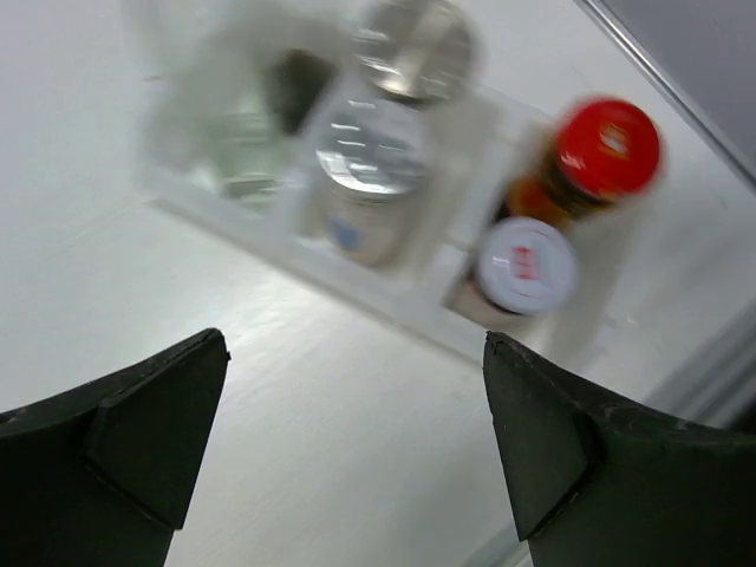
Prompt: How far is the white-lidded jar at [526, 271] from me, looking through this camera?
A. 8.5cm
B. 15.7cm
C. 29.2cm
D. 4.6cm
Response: C.

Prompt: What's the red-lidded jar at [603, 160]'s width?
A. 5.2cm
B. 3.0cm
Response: A.

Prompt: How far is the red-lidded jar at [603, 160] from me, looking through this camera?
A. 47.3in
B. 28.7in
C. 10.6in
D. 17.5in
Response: C.

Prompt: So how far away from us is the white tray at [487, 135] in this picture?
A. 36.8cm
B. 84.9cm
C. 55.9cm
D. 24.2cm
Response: A.

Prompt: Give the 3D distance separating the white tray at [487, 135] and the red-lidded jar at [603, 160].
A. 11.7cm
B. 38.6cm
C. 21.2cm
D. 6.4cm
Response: A.

